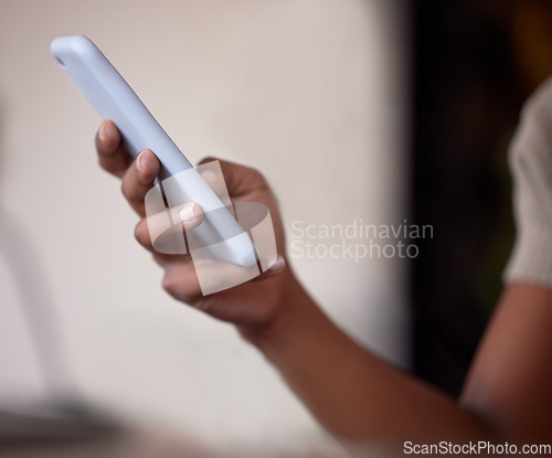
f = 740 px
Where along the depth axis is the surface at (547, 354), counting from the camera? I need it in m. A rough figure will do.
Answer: 0.52 m
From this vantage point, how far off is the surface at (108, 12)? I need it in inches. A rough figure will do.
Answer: 16 in
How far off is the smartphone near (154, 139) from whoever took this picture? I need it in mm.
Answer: 355 mm
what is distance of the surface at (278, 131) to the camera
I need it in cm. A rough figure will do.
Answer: 47 cm
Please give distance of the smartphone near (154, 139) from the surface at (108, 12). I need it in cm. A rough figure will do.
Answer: 10 cm
